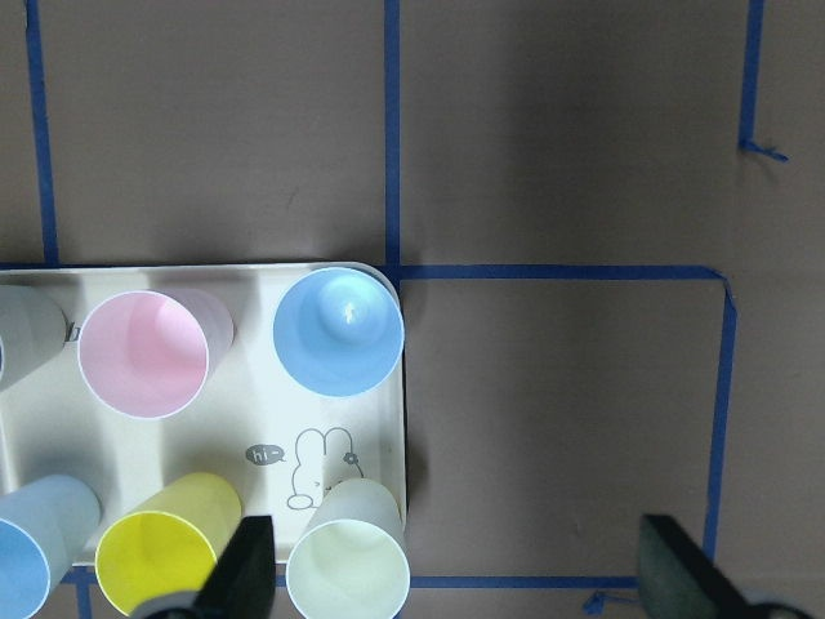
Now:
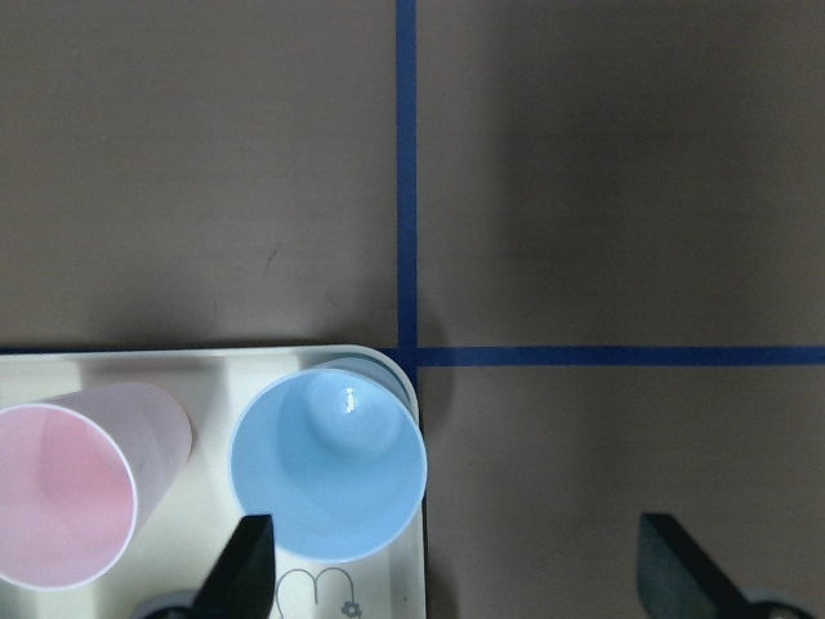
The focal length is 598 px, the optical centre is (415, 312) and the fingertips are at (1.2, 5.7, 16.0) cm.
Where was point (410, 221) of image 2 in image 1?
[395, 171]
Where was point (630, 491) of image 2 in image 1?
[554, 372]
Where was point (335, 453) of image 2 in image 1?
[339, 341]
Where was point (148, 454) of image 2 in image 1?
[211, 332]
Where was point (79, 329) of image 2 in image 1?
[147, 250]
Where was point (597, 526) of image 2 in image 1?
[529, 397]
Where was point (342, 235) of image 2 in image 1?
[344, 181]
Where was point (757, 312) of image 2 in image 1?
[649, 241]
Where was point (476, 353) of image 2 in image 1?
[443, 270]
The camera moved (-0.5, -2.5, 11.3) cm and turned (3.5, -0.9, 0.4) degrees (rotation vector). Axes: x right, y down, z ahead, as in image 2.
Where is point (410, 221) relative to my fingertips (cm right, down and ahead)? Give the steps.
Same point in image 1: (395, 171)
Lens distortion: small, but the shift is too small to rely on once the turn is undone
Depth by eye ≈ 30.3 cm
Right of the camera = (x - centre x) × depth / focal length = (410 - 415) × 30.3 / 598 = -0.3 cm
Down from the camera = (y - centre y) × depth / focal length = (221 - 312) × 30.3 / 598 = -4.6 cm
Offset = (right, down, depth) - fingertips = (-0.3, -4.6, 30.3) - (1.2, 5.7, 16.0) = (-1.5, -10.3, 14.3) cm
If I closed now, would that point be between the fingertips? no
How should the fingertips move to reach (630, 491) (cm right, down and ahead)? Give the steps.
Same point in image 1: (554, 372)
Lens distortion: small
Corrected for the turn = (554, 372) rotated by (-3.5, 0.9, -0.4) degrees = (566, 408)
Disparity in y = 408 - 491 = -83 px
Pixels from centre = 408 - 312 = 96 px
Depth = (focal length × move down - pixels from centre × move ahead) / disparity = (598 × (-2.5) - 96 × 11.3) / (-83) = (-1495 - 1084.8) / (-83) = -2579.8 / (-83) = 31.1 cm
Right of the camera = (x - centre x) × depth / focal length = (630 - 415) × 31.1 / 598 = 11.2 cm
Down from the camera = (y - centre y) × depth / focal length = (491 - 312) × 31.1 / 598 = 9.3 cm
Offset = (right, down, depth) - fingertips = (11.2, 9.3, 31.1) - (1.2, 5.7, 16.0) = (10.0, 3.6, 15.1) cm
If I closed now, would that point be between the fingertips? no
